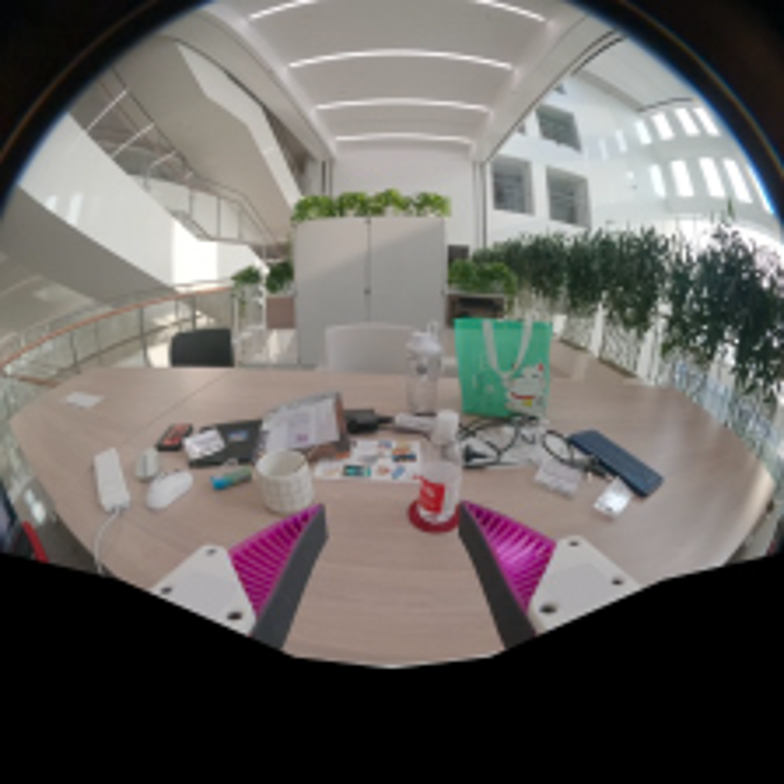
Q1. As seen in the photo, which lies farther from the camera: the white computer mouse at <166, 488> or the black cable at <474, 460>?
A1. Farther: the black cable

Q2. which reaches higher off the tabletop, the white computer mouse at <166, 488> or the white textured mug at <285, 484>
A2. It's the white textured mug.

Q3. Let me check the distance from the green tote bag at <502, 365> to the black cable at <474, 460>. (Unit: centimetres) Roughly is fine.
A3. Estimated: 27 cm.

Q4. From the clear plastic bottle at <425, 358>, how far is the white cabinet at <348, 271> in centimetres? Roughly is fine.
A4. Looks like 242 cm.

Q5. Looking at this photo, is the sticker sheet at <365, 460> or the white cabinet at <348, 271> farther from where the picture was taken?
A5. The white cabinet is deeper.

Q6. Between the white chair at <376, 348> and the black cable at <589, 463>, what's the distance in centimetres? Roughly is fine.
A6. I get 86 cm.

